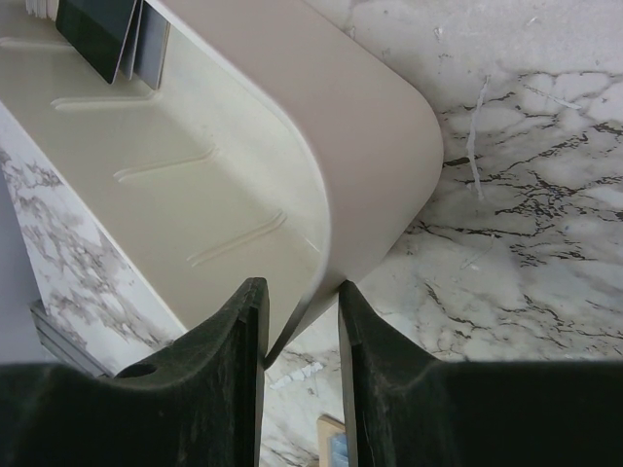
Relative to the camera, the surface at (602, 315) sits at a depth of 141 millimetres.
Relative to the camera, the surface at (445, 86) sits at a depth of 149 millimetres.
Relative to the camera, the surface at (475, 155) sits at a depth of 150 millimetres.
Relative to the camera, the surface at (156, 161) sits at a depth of 209 millimetres.
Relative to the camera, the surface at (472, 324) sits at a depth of 173 millimetres.
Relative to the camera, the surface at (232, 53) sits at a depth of 105 millimetres.
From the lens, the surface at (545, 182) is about 139 millimetres away.
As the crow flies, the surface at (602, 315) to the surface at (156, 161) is 199 millimetres.
